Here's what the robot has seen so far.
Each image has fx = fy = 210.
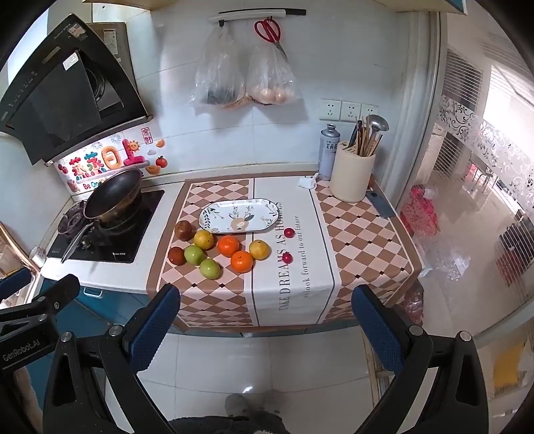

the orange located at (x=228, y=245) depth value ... 59.0 cm
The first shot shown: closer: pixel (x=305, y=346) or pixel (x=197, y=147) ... Pixel (x=197, y=147)
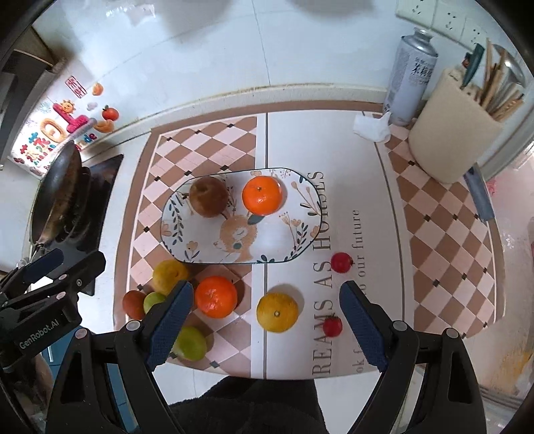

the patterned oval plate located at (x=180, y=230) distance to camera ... 35.3 cm
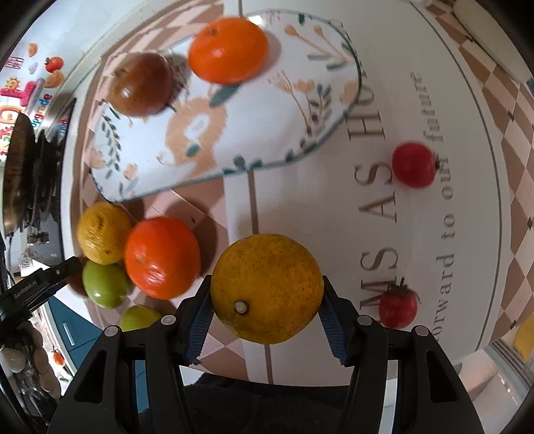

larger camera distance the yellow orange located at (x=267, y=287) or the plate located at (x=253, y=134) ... The plate
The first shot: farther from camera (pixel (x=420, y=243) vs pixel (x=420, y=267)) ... Pixel (x=420, y=243)
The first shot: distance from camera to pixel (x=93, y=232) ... 71.3 cm
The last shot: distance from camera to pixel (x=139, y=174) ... 16.7 cm
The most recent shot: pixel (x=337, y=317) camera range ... 7.5 cm
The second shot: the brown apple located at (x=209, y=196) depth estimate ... 30.2 cm
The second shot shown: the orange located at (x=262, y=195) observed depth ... 29.8 cm
